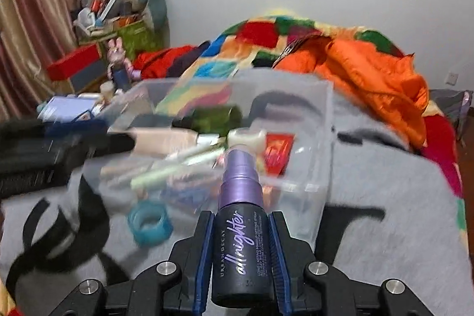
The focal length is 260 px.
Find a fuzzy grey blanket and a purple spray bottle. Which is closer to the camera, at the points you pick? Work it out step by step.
Fuzzy grey blanket: pixel (391, 206), depth ≈ 20.7 cm
Purple spray bottle: pixel (242, 283), depth ≈ 8.2 cm
Depths: 8.2 < 20.7
Answer: purple spray bottle
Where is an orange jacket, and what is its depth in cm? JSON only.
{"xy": [384, 82], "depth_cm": 45.4}
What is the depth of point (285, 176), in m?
0.26
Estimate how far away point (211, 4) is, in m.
1.63
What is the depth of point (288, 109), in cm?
29.5
